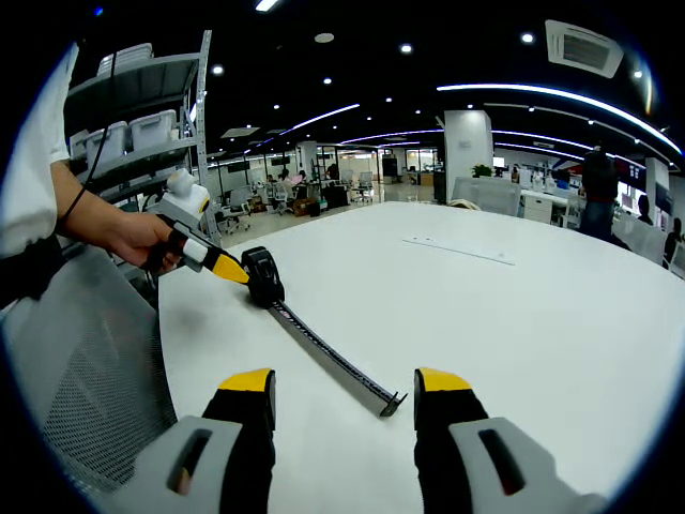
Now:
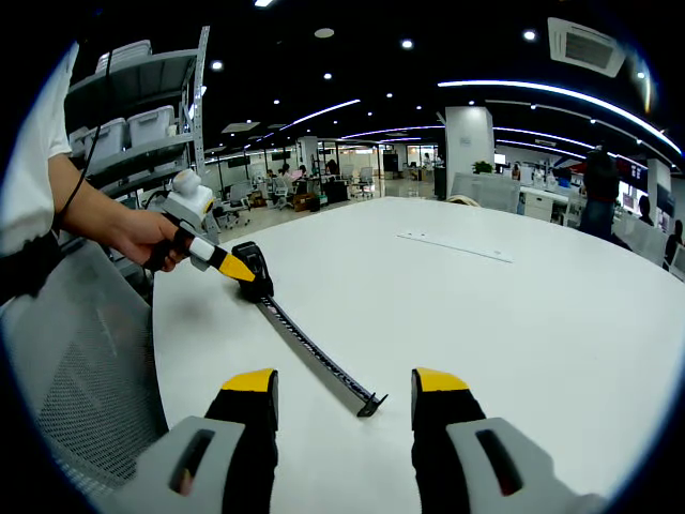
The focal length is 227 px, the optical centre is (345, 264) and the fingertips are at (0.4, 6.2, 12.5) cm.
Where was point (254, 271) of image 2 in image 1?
[264, 275]
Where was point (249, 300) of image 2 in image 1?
[260, 305]
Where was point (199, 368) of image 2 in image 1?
[210, 371]
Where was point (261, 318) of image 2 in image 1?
[274, 323]
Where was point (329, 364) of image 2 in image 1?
[347, 367]
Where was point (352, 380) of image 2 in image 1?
[371, 381]
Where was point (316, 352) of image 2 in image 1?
[333, 356]
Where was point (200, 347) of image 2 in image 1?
[210, 351]
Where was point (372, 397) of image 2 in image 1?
[393, 397]
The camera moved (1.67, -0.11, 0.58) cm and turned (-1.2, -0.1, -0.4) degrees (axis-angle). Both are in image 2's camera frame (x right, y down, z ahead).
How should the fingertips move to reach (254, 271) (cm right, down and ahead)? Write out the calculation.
Match in image 1: (264, 275)
Lens distortion: too large to triangulate
Depth ≈ 32.0 cm
Right of the camera ≈ -13.7 cm
Down from the camera ≈ 1.0 cm
From the fingertips = (right, down, depth) − fingertips = (-13.7, 1.0, 32.0) − (0.4, 6.2, 12.5) = (-14.1, -5.2, 19.5) cm
Between the fingers? no
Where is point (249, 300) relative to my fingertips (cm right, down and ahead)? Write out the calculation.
Match in image 1: (260, 305)
Lens distortion: too large to triangulate
Depth ≈ 33.7 cm
Right of the camera ≈ -15.3 cm
Down from the camera ≈ 5.7 cm
From the fingertips = (right, down, depth) − fingertips = (-15.3, 5.7, 33.7) − (0.4, 6.2, 12.5) = (-15.7, -0.5, 21.2) cm
Between the fingers? no
